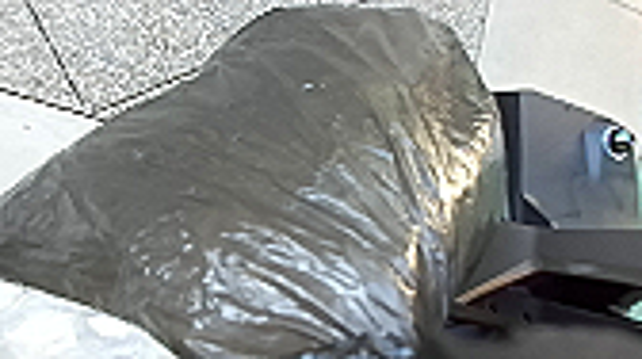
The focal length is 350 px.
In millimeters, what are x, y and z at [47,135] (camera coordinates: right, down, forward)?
(-527, -85, 668)

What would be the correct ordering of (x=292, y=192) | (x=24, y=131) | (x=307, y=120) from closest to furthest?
1. (x=292, y=192)
2. (x=307, y=120)
3. (x=24, y=131)

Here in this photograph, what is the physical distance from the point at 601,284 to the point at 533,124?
1.128ft

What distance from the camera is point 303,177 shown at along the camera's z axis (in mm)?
125

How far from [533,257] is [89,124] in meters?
0.773

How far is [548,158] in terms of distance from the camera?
55.9 centimetres

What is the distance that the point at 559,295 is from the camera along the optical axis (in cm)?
29.5

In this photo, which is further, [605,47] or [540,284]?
[605,47]

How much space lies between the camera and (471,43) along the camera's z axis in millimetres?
940

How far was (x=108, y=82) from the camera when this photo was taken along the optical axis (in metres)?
0.713

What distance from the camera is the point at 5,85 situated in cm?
66.9

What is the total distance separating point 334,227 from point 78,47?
2.674 feet

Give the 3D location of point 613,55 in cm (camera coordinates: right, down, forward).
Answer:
(89.2, -38.0, 105.5)

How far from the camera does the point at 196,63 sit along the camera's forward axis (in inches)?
29.98

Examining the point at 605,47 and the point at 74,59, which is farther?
the point at 605,47

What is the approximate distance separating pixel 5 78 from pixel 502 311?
909 mm

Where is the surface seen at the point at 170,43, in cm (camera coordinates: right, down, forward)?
(-32.8, -29.5, 75.3)

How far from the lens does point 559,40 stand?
101.2cm

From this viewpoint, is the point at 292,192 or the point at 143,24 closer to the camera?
the point at 292,192

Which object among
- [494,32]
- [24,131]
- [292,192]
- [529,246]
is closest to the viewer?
[292,192]

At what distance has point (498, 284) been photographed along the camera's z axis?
293 mm

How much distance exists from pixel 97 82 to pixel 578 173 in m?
0.910

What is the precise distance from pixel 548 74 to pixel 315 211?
1.122 meters
